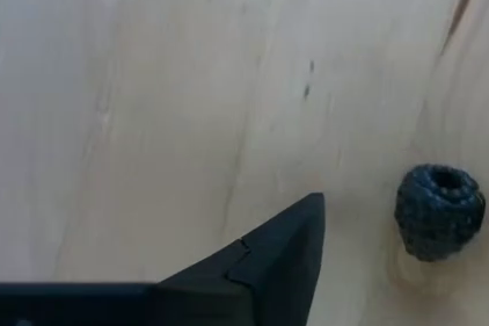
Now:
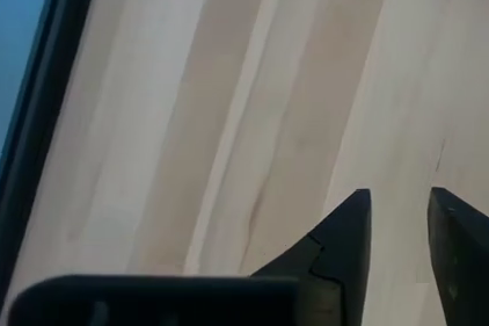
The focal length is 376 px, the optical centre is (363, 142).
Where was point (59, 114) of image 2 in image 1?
out of view
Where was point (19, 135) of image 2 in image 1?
out of view
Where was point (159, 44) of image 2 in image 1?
out of view
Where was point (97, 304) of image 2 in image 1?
on the gripper
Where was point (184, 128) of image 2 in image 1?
out of view
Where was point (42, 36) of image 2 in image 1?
out of view
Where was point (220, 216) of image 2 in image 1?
out of view
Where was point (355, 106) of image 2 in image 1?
out of view
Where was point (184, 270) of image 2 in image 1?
out of view
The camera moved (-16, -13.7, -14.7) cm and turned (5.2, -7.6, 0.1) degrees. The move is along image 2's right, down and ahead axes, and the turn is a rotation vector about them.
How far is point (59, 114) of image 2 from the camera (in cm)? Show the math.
Match in image 1: out of view, so can't triangulate
Depth by eye ≈ 30.9 cm
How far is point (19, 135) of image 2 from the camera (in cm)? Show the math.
Match in image 1: out of view, so can't triangulate
Depth by eye ≈ 29.8 cm
